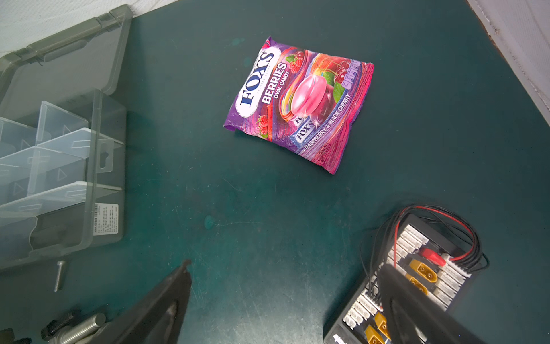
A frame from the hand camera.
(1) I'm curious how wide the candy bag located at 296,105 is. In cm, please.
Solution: 14.1 cm
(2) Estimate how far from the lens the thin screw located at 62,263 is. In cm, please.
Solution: 25.7 cm
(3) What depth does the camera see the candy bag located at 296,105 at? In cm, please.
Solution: 22.2 cm
